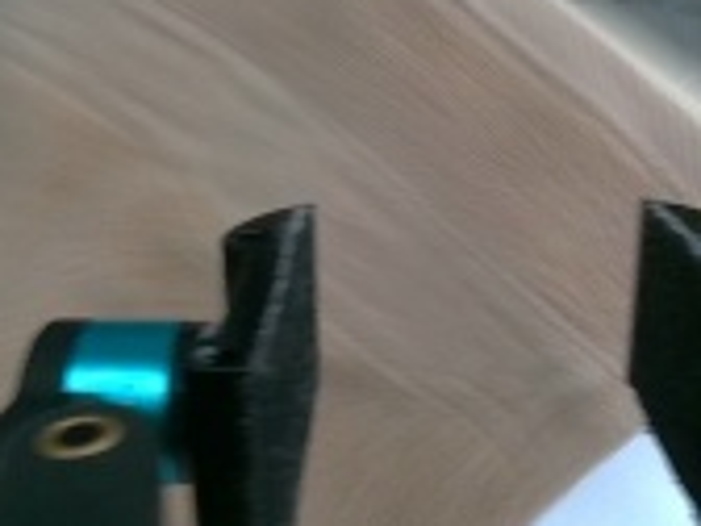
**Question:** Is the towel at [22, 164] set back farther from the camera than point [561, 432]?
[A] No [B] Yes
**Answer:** B

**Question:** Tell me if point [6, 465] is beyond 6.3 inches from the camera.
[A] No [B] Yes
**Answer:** A

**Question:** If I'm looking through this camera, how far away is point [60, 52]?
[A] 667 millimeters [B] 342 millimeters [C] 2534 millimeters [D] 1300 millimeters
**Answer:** B

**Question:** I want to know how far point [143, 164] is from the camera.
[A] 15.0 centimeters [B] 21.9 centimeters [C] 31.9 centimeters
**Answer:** C

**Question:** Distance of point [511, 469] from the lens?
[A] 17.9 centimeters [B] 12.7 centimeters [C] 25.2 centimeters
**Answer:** C

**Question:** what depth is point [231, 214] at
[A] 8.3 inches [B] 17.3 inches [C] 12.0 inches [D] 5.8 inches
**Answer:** C

